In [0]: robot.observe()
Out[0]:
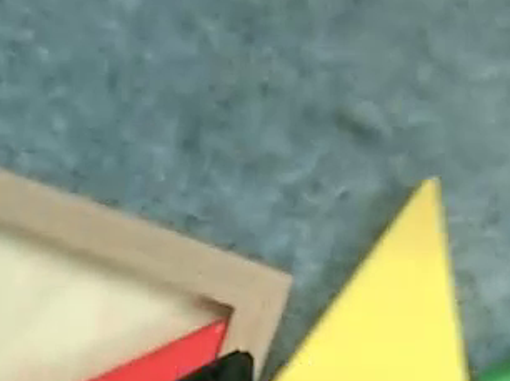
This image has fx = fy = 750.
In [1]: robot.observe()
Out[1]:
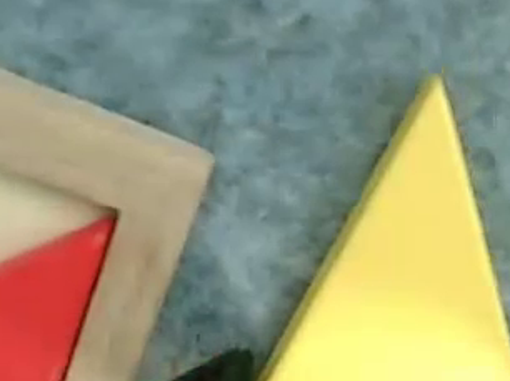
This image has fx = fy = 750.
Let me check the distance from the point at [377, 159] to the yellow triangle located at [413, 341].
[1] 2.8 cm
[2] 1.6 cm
1
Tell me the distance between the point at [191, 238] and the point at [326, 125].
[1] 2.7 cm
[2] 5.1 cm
1
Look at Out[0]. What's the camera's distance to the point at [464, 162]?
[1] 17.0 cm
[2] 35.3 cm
1
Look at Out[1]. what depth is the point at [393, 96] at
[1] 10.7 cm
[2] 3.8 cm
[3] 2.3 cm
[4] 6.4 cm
1
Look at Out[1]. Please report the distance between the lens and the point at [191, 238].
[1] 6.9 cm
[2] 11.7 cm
2
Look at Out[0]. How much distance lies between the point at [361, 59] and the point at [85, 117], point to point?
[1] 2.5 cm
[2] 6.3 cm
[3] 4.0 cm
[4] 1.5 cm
2
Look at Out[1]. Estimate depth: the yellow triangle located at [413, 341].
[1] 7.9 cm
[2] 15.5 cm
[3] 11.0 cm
3
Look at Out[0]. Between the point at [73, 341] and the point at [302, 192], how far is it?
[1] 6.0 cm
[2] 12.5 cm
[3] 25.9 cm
1
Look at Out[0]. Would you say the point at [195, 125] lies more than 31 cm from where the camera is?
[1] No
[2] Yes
1
